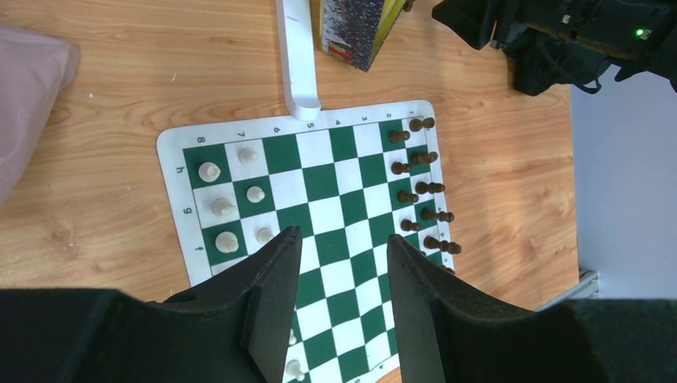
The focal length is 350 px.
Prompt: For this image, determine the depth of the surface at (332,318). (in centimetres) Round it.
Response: roughly 39 cm

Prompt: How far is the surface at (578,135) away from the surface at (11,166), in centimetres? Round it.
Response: roughly 85 cm

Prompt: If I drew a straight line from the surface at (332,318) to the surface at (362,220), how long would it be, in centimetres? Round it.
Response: roughly 12 cm

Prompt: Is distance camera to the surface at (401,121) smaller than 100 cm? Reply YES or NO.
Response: YES

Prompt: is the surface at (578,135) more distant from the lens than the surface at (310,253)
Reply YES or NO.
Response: YES

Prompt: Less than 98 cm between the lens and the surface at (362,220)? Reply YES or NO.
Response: YES

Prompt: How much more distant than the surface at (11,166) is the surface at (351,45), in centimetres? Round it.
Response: roughly 14 cm

